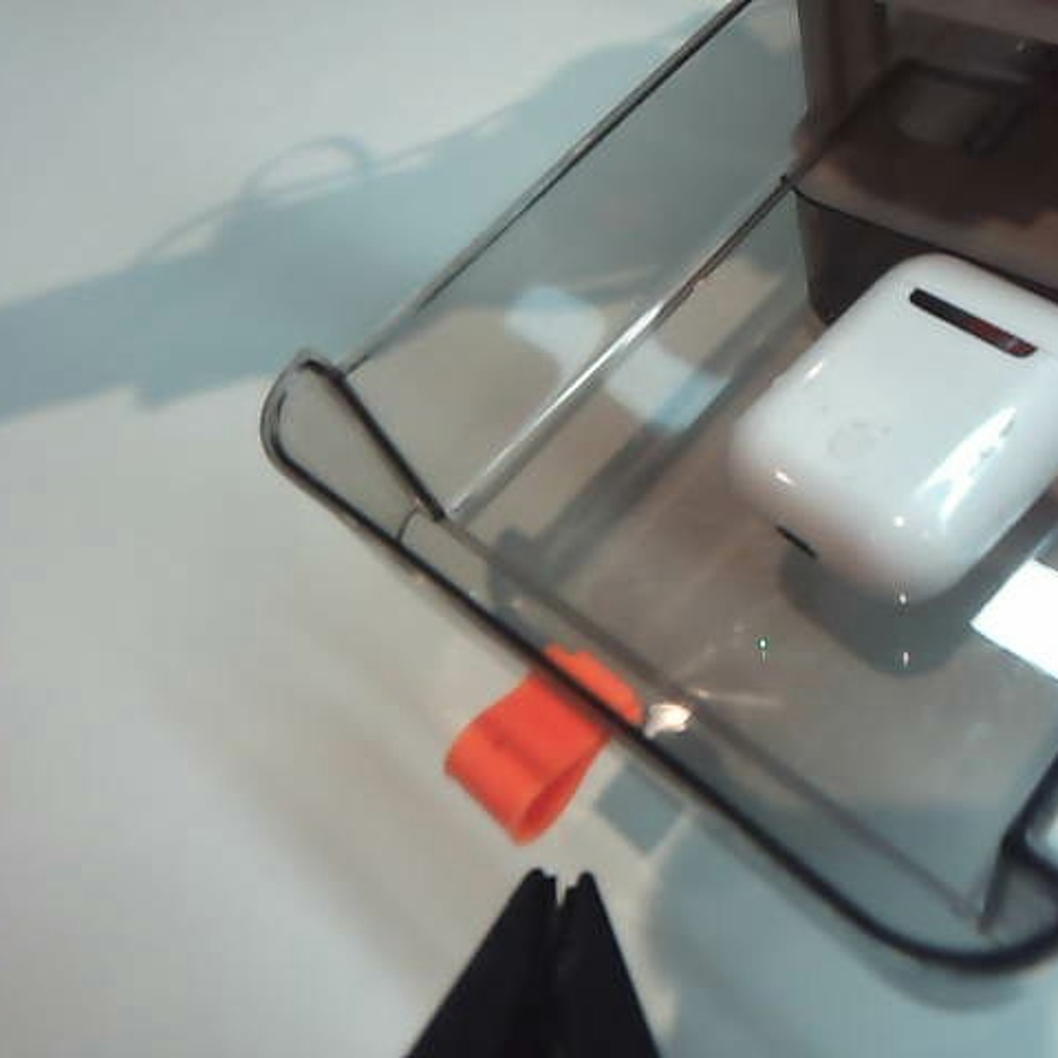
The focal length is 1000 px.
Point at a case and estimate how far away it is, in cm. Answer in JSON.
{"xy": [926, 422], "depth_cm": 14.4}
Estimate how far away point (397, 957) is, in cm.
19.6
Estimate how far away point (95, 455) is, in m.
0.30
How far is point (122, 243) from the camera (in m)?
0.36
